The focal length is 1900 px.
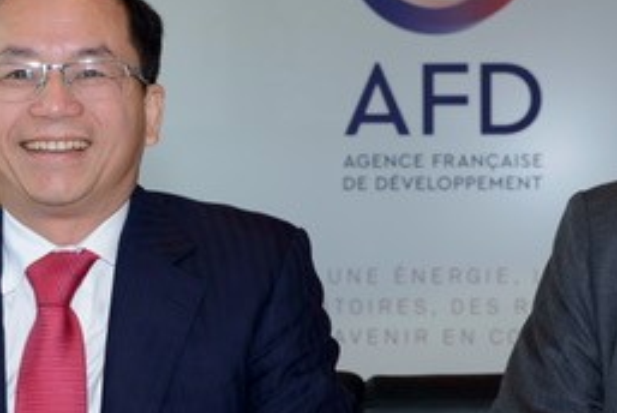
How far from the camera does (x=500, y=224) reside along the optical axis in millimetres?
7461

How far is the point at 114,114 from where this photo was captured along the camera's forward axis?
2.37 m

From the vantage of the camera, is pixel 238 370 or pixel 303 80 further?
pixel 303 80

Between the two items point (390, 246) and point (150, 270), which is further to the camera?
point (390, 246)

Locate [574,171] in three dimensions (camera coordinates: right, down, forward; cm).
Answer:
(105, -14, 746)

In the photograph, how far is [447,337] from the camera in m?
7.38

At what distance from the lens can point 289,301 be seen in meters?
2.39

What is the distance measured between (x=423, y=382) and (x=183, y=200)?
2.63 ft

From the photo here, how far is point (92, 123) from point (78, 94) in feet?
0.13

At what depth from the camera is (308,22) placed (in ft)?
24.8

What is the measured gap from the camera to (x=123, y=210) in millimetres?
2473

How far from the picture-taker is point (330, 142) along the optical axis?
7.52 metres

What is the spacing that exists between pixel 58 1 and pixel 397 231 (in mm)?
5148

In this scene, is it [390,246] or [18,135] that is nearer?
[18,135]

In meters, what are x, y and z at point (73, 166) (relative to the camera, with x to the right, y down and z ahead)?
(-0.29, -0.05, 2.36)

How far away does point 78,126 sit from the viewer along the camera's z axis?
7.72ft

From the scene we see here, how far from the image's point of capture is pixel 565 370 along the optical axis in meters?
2.26

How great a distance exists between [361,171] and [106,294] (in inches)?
201

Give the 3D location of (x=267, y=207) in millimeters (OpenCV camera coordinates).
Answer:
(-160, 5, 7550)

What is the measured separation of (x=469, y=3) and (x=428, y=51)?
0.25 m

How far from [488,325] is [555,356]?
516 centimetres
